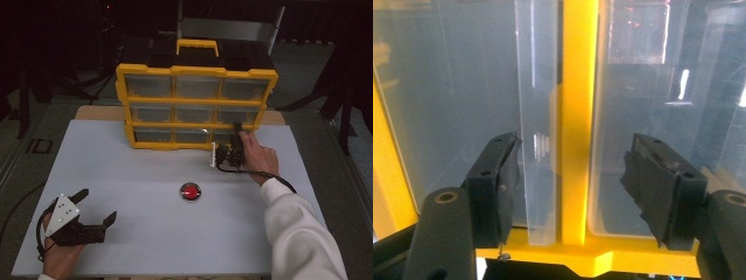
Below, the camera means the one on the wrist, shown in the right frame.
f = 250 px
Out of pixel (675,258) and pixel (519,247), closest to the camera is pixel (675,258).
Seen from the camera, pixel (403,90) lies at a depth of 11.0 centimetres.
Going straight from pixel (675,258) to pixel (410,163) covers 12.9 centimetres.
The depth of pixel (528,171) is 10.5 centimetres.
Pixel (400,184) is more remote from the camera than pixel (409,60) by 2.1 centimetres.
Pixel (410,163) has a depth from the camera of 12.4 centimetres.
